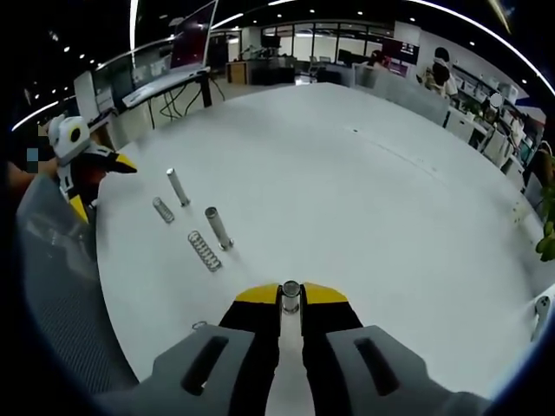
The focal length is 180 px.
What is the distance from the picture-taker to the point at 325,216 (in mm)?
223

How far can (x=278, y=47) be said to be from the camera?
353.2cm

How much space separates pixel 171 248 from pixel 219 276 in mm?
75

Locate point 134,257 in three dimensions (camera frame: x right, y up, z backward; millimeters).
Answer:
(-193, -67, -172)

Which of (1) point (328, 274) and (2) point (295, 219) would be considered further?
(2) point (295, 219)

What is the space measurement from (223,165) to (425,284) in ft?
1.120

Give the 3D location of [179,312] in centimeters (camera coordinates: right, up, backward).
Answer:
(-10.4, -10.5, -13.7)

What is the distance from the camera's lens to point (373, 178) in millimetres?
279

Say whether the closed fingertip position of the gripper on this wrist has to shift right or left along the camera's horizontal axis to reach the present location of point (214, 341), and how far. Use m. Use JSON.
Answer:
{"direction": "left", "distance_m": 0.029}

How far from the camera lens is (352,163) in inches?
12.01

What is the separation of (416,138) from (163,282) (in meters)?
0.668

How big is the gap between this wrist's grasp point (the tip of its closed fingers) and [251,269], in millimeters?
62

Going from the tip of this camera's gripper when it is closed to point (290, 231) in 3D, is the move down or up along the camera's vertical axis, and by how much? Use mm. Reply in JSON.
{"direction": "up", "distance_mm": 32}

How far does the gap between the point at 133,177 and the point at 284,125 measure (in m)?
0.363

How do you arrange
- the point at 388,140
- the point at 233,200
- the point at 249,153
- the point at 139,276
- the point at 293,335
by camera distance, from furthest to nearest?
the point at 388,140, the point at 249,153, the point at 233,200, the point at 139,276, the point at 293,335

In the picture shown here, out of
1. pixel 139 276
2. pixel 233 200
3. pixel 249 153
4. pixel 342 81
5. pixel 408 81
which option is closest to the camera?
pixel 139 276

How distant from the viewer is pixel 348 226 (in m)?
0.213

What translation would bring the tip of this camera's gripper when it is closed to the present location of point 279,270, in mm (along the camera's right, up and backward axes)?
(-9, -3, -50)

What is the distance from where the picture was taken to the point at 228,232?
0.205 metres

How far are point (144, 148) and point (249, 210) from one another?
394 millimetres

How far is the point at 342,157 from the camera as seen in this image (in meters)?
0.318

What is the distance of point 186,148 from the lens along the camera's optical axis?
1.134 feet

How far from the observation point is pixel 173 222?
21.3 cm

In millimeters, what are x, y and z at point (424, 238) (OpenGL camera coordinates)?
(189, -45, -195)

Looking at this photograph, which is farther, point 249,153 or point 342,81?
point 342,81

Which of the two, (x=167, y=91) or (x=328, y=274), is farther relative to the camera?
(x=167, y=91)

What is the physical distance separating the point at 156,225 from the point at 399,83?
1207mm
